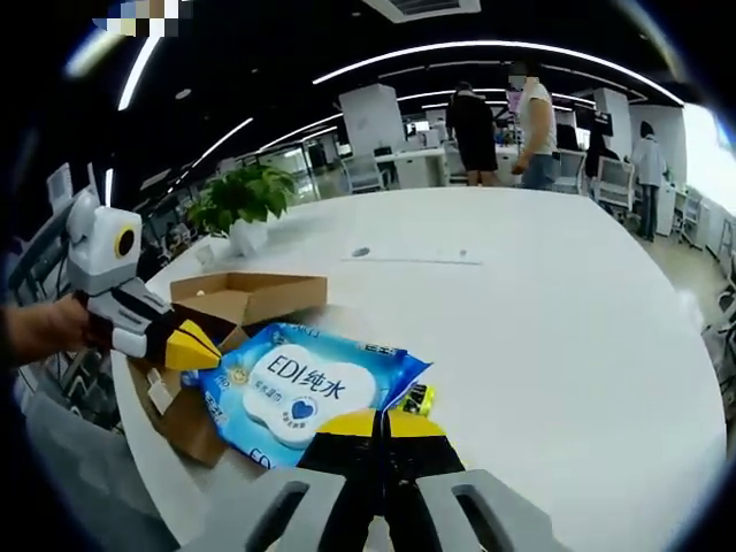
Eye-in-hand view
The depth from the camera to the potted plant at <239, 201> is 601 millimetres.
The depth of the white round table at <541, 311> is 270 millimetres.
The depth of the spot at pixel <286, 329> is 205 millimetres.
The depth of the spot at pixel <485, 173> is 2262 millimetres.
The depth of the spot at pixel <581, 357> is 196 millimetres.
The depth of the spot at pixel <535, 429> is 159 millimetres.
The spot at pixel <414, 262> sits 437 millimetres from the camera.
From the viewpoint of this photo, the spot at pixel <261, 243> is 746 millimetres away.
